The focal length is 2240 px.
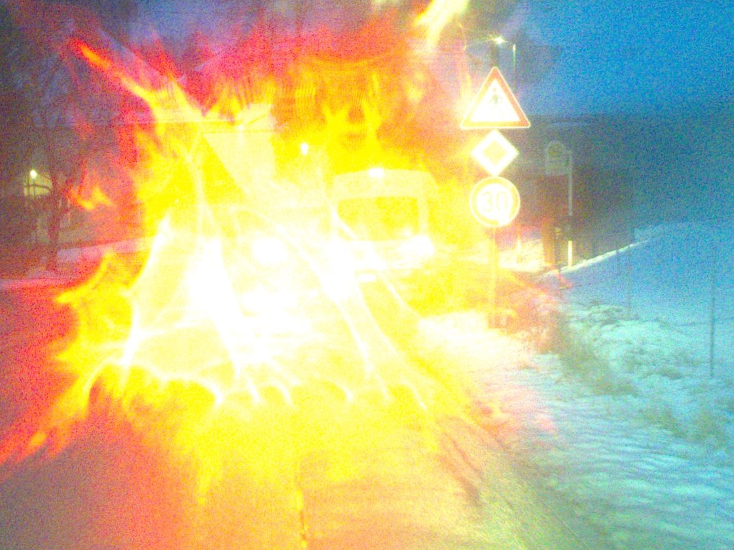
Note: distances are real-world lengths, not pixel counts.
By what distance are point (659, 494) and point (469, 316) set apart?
14.4 metres

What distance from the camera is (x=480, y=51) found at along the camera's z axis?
88.1 ft

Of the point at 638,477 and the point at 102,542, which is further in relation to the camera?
the point at 638,477

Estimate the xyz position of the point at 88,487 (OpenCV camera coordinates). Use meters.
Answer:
(-1.65, 1.26, 13.30)

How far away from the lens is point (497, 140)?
26916mm

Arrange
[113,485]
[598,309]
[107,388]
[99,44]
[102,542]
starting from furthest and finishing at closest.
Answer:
[99,44], [598,309], [107,388], [113,485], [102,542]

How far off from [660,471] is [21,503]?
3962mm

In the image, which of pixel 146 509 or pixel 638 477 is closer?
pixel 146 509

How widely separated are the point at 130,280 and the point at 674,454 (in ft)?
25.3

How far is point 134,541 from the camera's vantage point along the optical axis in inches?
433

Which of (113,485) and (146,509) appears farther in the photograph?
(113,485)

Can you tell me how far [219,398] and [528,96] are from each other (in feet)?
22.8

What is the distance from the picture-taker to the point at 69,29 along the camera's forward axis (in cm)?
6000

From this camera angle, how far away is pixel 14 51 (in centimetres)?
6243

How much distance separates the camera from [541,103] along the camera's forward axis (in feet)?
88.2

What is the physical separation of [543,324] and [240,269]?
5851 mm

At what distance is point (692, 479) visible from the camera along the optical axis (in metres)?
13.7

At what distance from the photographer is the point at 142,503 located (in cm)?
1257

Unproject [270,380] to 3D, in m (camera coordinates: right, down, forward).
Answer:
(-0.94, 1.02, 21.84)

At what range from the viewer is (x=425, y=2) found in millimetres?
26782

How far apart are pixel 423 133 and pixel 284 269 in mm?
5627

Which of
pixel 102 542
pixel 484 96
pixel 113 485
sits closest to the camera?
pixel 102 542

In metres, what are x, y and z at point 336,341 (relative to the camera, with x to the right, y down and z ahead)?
(-0.29, 0.64, 21.81)
